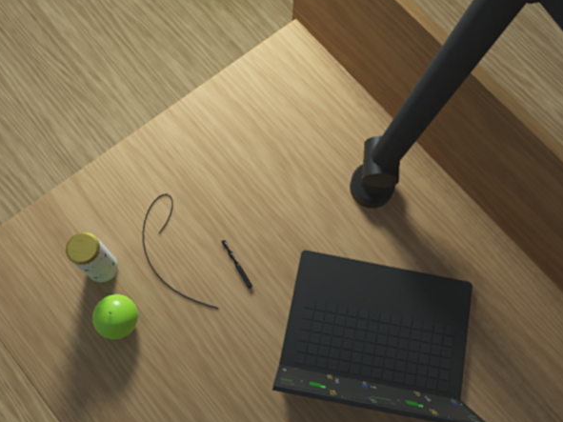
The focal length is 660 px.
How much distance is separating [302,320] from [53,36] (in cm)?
174.1

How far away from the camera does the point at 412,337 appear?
44.45 inches

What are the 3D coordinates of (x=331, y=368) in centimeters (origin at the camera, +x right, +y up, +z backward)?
(8.4, -26.5, -111.2)

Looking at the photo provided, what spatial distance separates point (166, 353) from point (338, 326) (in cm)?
29.6

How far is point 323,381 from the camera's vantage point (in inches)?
40.36

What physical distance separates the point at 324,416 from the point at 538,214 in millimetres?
489

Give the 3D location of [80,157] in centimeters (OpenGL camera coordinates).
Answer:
(-67.8, 18.0, -226.7)

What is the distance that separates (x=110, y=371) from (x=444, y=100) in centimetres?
70.0

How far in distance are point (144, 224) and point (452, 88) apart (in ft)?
2.057

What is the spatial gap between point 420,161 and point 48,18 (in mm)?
1739

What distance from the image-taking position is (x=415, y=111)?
89.0cm

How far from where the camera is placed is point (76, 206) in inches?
47.75

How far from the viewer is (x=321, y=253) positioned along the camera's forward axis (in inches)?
46.31

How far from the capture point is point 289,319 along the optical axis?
3.735 feet

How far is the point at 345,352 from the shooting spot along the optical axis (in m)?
1.120

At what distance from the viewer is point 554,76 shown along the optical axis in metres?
2.392

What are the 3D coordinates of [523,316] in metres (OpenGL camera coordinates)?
(0.431, -0.189, -1.155)

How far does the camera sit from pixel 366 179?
110.0 cm
